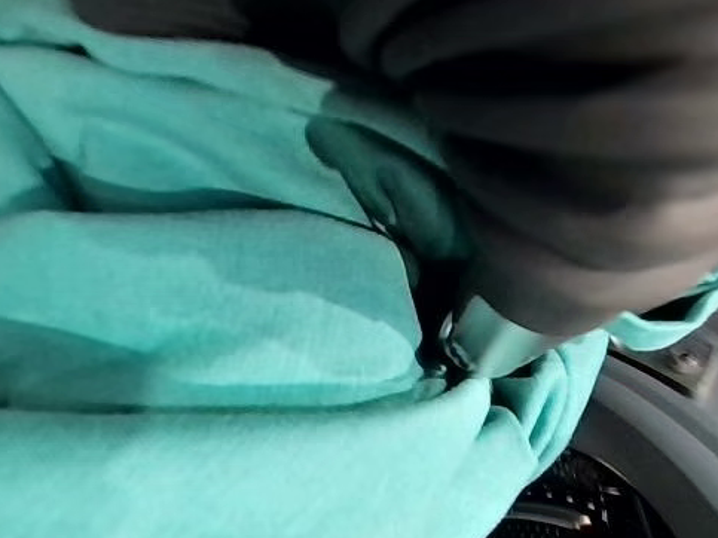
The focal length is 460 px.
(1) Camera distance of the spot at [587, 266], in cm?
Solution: Around 8.3 centimeters.
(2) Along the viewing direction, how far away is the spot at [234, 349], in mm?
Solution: The spot at [234, 349] sits about 70 millimeters away.
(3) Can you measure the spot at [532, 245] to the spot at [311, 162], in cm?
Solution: approx 4.2 centimeters
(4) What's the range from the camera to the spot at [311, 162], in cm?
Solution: 7.8 centimeters.
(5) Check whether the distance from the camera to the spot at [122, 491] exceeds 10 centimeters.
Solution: Nope.
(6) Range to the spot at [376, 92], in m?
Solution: The depth is 0.084 meters.
